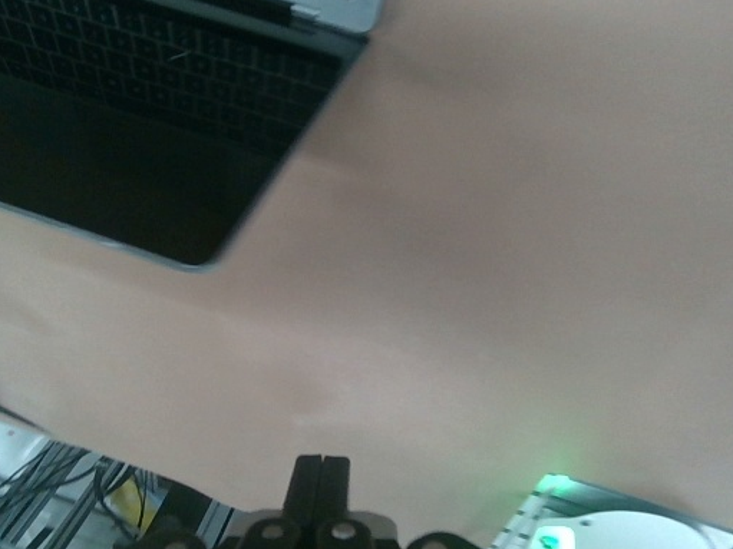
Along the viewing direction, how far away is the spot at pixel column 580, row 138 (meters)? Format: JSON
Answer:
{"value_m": 0.330}
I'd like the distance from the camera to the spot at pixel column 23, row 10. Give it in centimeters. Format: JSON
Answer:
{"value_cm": 28.0}
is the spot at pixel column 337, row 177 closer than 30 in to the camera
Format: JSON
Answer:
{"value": true}
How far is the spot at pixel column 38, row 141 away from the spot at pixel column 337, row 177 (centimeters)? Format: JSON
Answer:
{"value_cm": 20.4}
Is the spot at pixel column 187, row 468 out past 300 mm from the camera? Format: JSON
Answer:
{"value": true}
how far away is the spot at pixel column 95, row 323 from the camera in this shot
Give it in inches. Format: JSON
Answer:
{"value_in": 21.0}
